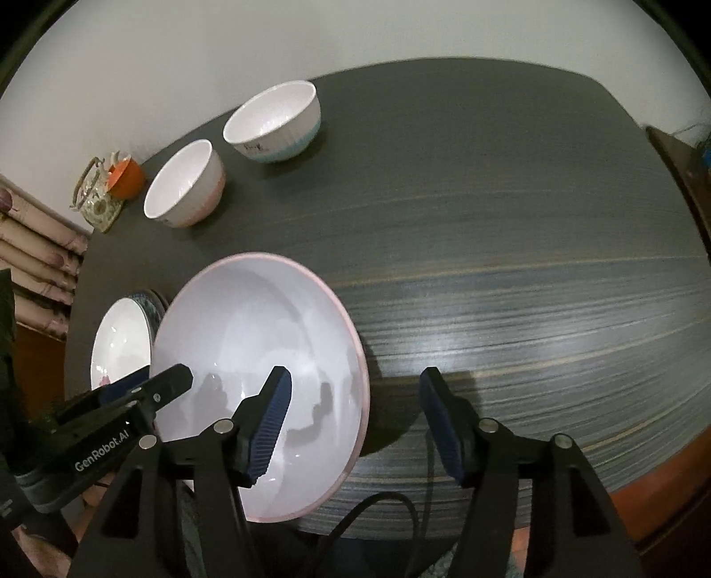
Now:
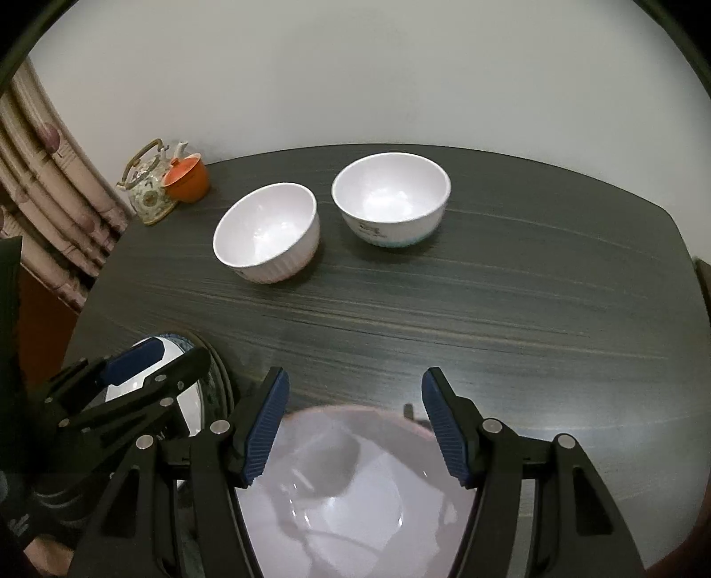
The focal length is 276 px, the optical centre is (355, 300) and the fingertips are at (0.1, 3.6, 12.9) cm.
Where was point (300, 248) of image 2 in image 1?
[204, 184]
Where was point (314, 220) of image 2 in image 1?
[213, 160]
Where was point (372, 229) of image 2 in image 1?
[255, 147]
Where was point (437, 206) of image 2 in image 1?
[303, 108]
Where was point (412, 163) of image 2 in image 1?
[285, 88]
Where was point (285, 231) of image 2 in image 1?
[193, 176]
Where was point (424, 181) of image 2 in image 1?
[294, 96]
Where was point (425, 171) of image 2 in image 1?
[295, 90]
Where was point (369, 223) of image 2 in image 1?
[250, 143]
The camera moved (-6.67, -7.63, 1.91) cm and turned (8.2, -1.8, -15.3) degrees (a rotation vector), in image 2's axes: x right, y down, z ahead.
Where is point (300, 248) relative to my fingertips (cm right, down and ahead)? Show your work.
In image 1: (204, 184)
Lens distortion: too large to triangulate
Depth by eye ≈ 23.1 cm
Right of the camera ≈ -4.7 cm
Down from the camera ≈ -4.5 cm
From the fingertips = (right, down, depth) - fingertips = (-4.7, -4.5, 23.1) - (0.1, 3.6, 12.9) = (-4.8, -8.1, 10.2) cm
Between the fingers? no
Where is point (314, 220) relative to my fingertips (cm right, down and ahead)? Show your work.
In image 1: (213, 160)
Lens distortion: too large to triangulate
Depth by eye ≈ 23.7 cm
Right of the camera ≈ -3.7 cm
Down from the camera ≈ -7.1 cm
From the fingertips = (right, down, depth) - fingertips = (-3.7, -7.1, 23.7) - (0.1, 3.6, 12.9) = (-3.8, -10.7, 10.8) cm
Between the fingers? no
